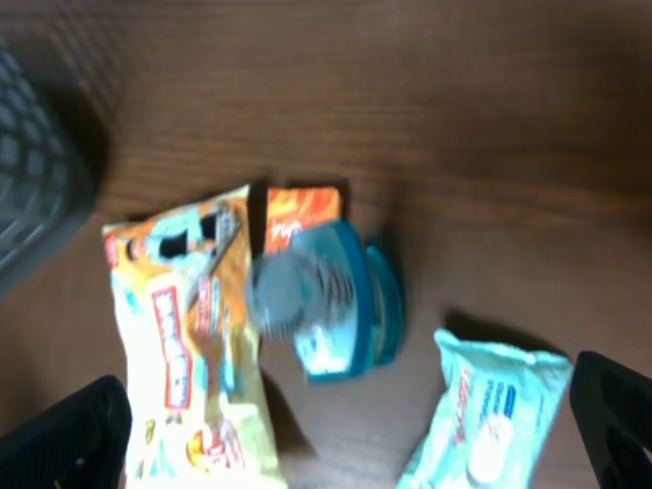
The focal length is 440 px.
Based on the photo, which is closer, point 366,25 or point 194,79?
point 366,25

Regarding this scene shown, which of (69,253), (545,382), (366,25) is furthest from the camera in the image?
(69,253)

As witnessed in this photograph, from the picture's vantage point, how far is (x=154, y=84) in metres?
0.398

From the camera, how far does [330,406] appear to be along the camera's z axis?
0.305 m

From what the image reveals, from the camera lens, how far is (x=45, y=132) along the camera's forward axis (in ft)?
1.113

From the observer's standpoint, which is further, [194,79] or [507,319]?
[194,79]

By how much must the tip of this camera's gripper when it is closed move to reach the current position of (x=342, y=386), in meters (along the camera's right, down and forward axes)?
(0.010, 0.064, 0.211)

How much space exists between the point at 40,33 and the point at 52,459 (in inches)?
20.32

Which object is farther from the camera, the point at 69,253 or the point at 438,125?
the point at 69,253

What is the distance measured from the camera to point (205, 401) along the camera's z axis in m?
0.280

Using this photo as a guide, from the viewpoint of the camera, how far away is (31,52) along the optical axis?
1.466 feet

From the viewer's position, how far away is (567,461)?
26.2 centimetres

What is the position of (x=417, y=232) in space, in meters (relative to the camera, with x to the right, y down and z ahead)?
(0.065, -0.008, 0.311)

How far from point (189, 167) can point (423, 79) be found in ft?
0.661

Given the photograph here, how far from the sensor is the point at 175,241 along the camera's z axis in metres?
0.306

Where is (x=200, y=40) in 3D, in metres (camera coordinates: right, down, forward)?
(-0.112, -0.183, 0.394)

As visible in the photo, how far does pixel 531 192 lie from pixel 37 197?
0.351m

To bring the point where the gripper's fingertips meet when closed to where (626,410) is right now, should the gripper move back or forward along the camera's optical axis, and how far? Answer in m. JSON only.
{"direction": "back", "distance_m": 0.020}

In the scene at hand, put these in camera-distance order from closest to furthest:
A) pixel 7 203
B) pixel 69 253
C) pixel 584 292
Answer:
1. pixel 584 292
2. pixel 7 203
3. pixel 69 253

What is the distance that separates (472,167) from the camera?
309 mm

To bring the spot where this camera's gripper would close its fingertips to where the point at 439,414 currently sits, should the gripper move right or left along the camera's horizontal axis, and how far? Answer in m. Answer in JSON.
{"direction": "right", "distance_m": 0.066}

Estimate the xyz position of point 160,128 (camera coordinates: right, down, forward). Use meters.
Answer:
(-0.144, -0.102, 0.387)

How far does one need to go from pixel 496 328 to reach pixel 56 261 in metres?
0.365

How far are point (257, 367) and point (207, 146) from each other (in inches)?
7.33

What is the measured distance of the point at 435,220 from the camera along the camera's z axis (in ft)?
1.014

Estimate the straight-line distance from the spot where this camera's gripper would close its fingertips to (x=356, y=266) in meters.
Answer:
0.094

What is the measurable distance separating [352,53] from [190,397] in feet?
0.921
